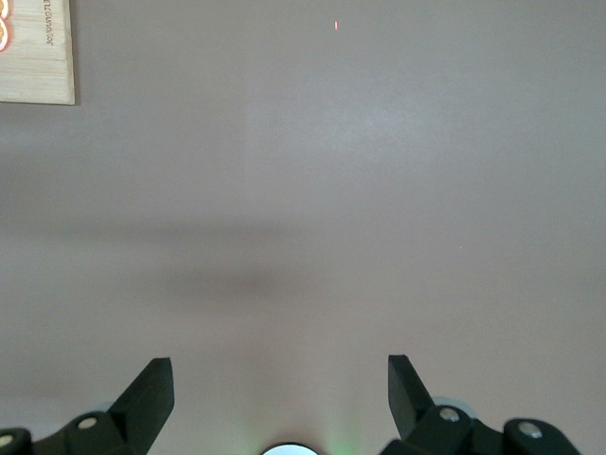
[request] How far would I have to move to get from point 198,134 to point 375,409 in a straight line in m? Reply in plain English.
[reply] Measured in 3D, the distance from point 198,134 to point 375,409 is 0.582m.
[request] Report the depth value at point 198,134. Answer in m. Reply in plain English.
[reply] In this image, the depth of point 198,134 is roughly 0.600m.
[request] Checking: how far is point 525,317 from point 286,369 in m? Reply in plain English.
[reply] Taking depth into account, point 525,317 and point 286,369 are 0.435m apart.
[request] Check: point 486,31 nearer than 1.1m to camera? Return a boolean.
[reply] True
